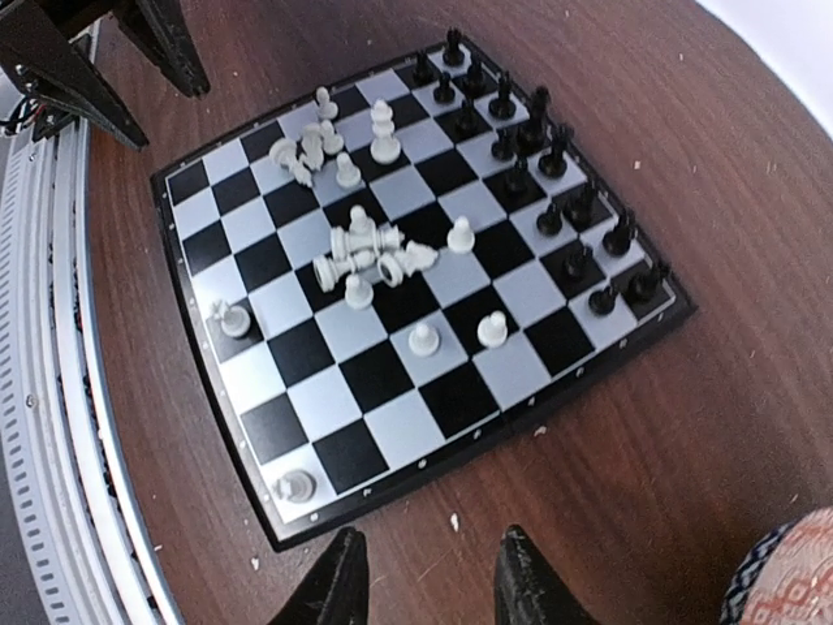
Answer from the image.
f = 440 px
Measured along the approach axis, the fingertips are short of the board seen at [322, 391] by 0.13 metres.
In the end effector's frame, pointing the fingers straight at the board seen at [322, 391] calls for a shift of 0.06 metres to the left and 0.04 metres down.
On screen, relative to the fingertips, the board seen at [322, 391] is higher.
